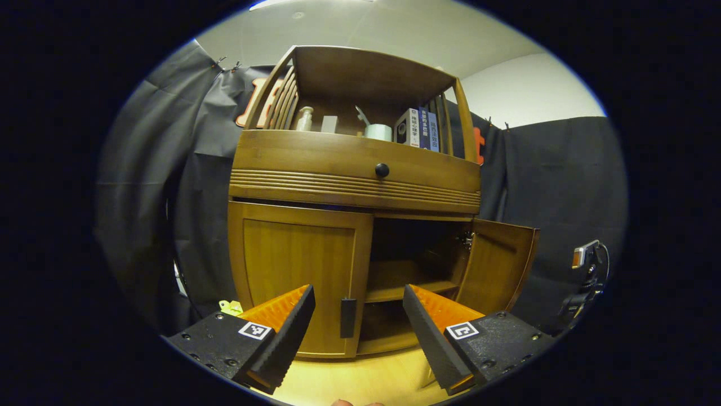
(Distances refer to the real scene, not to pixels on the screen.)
> what is distance between point (217,135) and point (239,278)
About 69.8 cm.
> Give a pixel on the shoe cabinet, and its distance along the optical axis in cm. Not visible? Then just say "null".
(355,163), 32.0 cm
